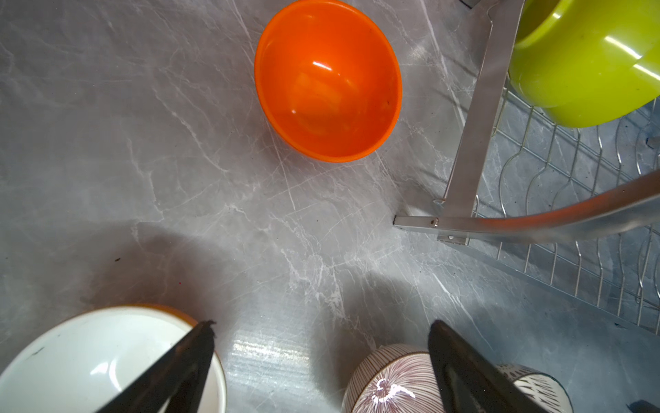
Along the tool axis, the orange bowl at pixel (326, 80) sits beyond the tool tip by 15.8 centimetres.
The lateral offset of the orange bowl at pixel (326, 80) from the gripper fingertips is 0.3 centimetres to the right.
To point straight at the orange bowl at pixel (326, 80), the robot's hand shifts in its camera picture up.
